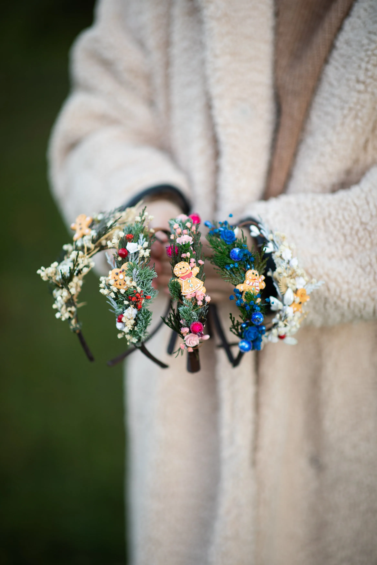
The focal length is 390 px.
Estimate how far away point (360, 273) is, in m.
0.591
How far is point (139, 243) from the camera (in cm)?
47.9
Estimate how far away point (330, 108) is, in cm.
64.2
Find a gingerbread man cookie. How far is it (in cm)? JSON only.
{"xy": [188, 278], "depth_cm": 44.8}
